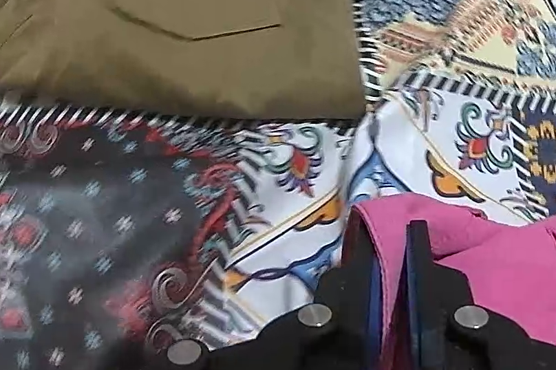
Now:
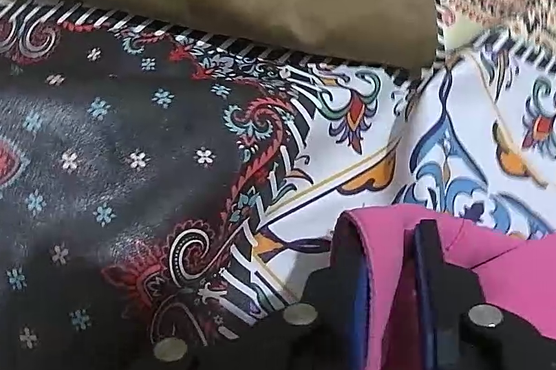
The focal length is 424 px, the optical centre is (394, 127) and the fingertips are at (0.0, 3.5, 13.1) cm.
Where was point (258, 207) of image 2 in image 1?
[223, 249]
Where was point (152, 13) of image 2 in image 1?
[127, 105]
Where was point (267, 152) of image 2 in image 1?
[221, 207]
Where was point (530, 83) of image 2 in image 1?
[457, 110]
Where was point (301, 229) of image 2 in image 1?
[262, 262]
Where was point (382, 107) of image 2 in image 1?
[328, 155]
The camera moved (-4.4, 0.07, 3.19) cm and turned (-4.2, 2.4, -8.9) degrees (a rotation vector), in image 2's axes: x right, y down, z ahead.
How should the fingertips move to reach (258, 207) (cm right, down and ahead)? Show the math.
Match in image 1: (223, 249)
Lens distortion: too large to triangulate
Depth by eye ≈ 14.8 cm
Right of the camera ≈ -5.0 cm
Down from the camera ≈ 2.9 cm
Offset = (right, down, depth) − fingertips = (-5.0, 2.9, 14.8) − (0.0, 3.5, 13.1) = (-5.0, -0.6, 1.7) cm
Is that point where the fingertips would close? no
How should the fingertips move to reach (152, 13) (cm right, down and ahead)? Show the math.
Match in image 1: (127, 105)
Lens distortion: too large to triangulate
Depth by eye ≈ 15.6 cm
Right of the camera ≈ -10.4 cm
Down from the camera ≈ -4.9 cm
Offset = (right, down, depth) − fingertips = (-10.4, -4.9, 15.6) − (0.0, 3.5, 13.1) = (-10.4, -8.4, 2.5) cm
Is that point where the fingertips would close? no
